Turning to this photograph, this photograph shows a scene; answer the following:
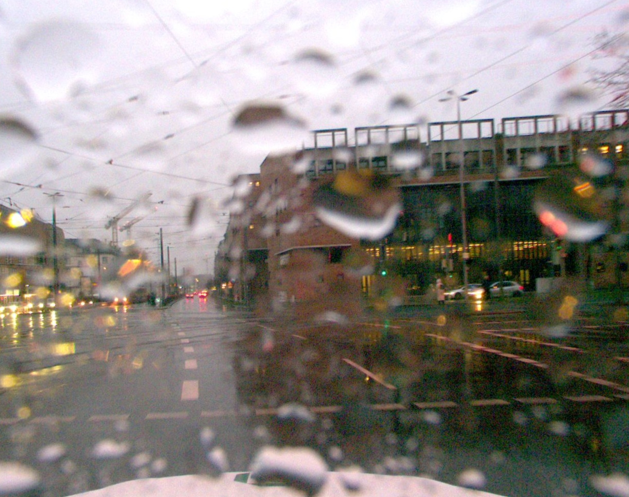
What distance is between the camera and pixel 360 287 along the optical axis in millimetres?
58934

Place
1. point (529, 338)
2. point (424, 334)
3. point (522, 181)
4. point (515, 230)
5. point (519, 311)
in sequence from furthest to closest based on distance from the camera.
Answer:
point (522, 181) > point (515, 230) > point (519, 311) > point (424, 334) > point (529, 338)

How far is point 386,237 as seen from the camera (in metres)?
51.3

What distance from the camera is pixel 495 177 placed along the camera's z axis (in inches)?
2353

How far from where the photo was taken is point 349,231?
5947 centimetres

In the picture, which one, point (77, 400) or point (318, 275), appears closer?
point (77, 400)

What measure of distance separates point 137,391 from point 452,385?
16.0 ft

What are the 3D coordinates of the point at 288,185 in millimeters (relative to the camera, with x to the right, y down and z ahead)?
(-3362, -7572, 61878)

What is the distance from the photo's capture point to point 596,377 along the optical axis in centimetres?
824

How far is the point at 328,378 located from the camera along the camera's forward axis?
8.25m

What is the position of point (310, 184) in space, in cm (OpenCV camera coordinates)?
(-65, -739, 5993)

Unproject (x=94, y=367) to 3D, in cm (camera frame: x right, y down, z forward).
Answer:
(-478, 254, 1023)

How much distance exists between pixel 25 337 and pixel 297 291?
29687 millimetres

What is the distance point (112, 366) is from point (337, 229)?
5004 cm

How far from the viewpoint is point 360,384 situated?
7.78 meters

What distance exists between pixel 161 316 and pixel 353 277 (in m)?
22.8

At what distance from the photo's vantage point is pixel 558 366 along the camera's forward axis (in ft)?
30.7

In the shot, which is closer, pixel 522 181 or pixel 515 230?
pixel 515 230

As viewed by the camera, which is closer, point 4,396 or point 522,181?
point 4,396

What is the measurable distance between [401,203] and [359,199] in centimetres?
501

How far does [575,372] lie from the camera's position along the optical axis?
28.6 ft

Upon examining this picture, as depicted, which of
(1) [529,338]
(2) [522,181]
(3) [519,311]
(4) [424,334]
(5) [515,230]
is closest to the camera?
(1) [529,338]

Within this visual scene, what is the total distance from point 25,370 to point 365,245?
50418 mm
